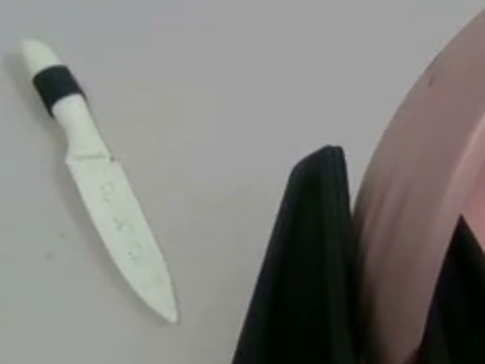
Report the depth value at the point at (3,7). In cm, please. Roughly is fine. 48 cm
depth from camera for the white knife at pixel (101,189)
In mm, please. 383 mm
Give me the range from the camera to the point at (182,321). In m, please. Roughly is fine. 0.35 m
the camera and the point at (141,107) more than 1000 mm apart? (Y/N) N
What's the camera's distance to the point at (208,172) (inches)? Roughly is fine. 16 in
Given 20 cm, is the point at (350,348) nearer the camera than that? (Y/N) Y
